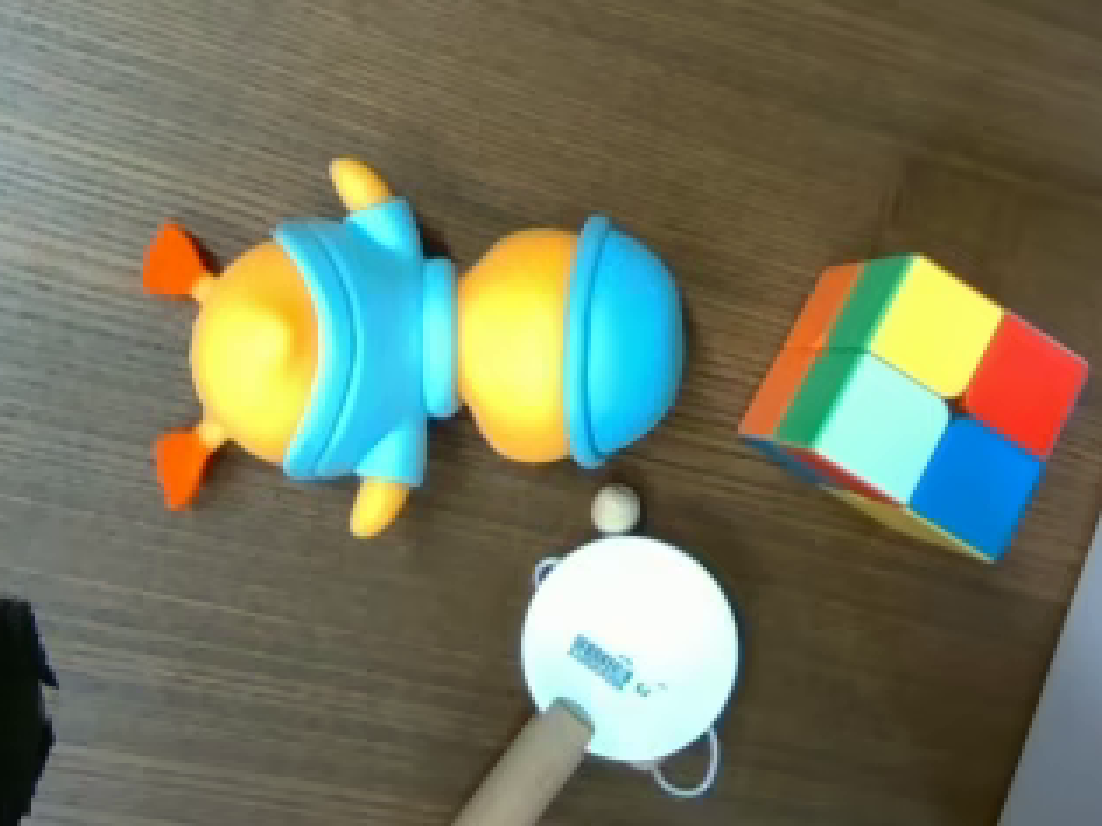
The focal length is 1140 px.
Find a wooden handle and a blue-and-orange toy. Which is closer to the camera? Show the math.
Wooden handle: at (540, 761), depth ≈ 25.5 cm
Blue-and-orange toy: at (355, 337), depth ≈ 22.3 cm
Compare the depths: 22.3 < 25.5
Answer: blue-and-orange toy
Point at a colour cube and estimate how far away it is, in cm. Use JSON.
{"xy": [921, 390], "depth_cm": 24.3}
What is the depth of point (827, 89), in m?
0.299
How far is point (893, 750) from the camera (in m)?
0.288
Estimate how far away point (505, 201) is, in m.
0.280
